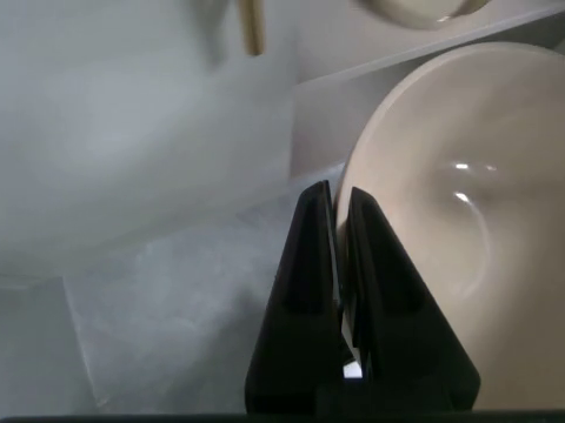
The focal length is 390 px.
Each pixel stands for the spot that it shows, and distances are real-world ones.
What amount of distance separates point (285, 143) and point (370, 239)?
1.170 feet

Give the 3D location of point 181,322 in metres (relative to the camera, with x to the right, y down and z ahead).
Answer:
(-0.178, 0.199, 0.693)

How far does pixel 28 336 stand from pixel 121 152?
16.46 inches

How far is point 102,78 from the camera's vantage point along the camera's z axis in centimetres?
22.1

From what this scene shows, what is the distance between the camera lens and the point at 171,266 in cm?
70.6

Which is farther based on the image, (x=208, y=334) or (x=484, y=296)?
(x=208, y=334)

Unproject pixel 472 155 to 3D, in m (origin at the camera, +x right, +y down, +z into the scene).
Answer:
(0.080, -0.023, 0.155)

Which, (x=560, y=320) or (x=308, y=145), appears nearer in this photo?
(x=560, y=320)

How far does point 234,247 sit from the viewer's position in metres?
0.716

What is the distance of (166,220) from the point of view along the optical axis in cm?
55.3

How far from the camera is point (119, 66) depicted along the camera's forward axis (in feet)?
0.711

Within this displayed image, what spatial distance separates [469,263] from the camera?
0.161 metres

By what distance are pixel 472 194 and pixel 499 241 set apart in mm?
24

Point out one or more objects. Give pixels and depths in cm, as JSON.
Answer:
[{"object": "bowl", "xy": [511, 235], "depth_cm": 15.9}]

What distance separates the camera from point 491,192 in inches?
6.26

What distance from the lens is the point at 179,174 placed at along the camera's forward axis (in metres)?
0.402

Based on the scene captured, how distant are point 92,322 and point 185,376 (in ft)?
0.614

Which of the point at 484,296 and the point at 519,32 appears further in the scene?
the point at 519,32
